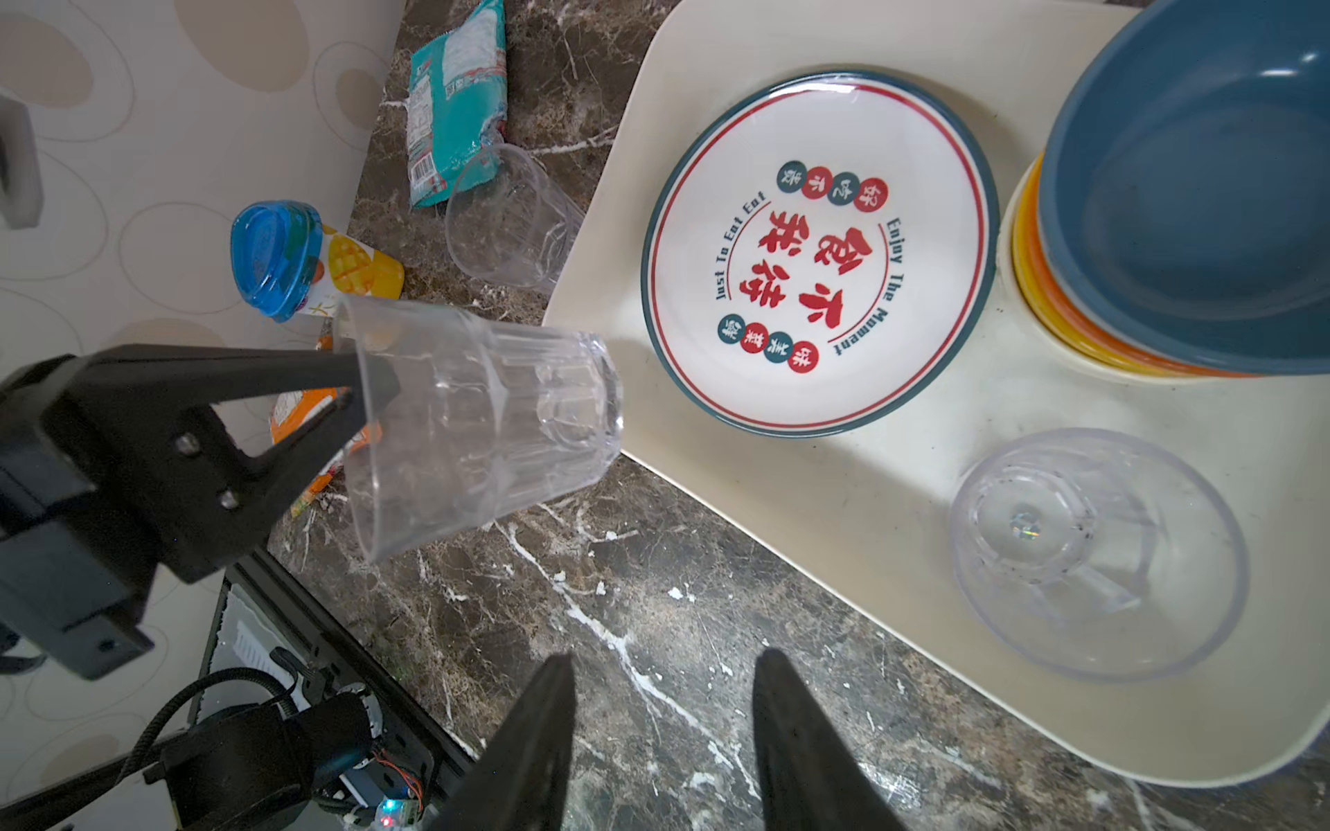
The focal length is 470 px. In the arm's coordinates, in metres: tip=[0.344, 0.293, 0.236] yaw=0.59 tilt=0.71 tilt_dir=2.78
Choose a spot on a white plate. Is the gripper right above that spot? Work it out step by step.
White plate: at (819, 249)
Going straight down, the gripper lands at: (798, 547)
Gap right in the image ≈ 0.010 m
Gap up in the image ≈ 0.159 m
Image right, in the arm's axes = (cos(yaw), sin(yaw)) = (cos(0.59), sin(0.59)) = (0.831, 0.556)
Image up, in the arm's axes = (-sin(yaw), cos(yaw)) = (-0.556, 0.831)
Move = gap right × image right + gap up × image up = 0.010 × (0.831, 0.556) + 0.159 × (-0.556, 0.831) = (-0.080, 0.138) m
Goal = tip + move = (0.344, 0.293) + (-0.080, 0.138) = (0.264, 0.431) m
Length of the move = √((-0.080)² + 0.138²) = 0.160 m
Lined up (within 0.02 m)? 0.160 ≥ 0.02, so no
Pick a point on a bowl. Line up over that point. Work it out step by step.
Bowl: at (1184, 188)
Going straight down, the gripper lands at: (798, 547)
Gap right in the image ≈ 0.141 m
Gap up in the image ≈ 0.130 m
Image right, in the arm's axes = (cos(yaw), sin(yaw)) = (cos(0.59), sin(0.59)) = (0.831, 0.556)
Image up, in the arm's axes = (-sin(yaw), cos(yaw)) = (-0.556, 0.831)
Move = gap right × image right + gap up × image up = 0.141 × (0.831, 0.556) + 0.130 × (-0.556, 0.831) = (0.045, 0.186) m
Goal = tip + move = (0.344, 0.293) + (0.045, 0.186) = (0.389, 0.479) m
Length of the move = √(0.045² + 0.186²) = 0.191 m
Lined up already (within 0.02 m)? 0.191 ≥ 0.02, so no
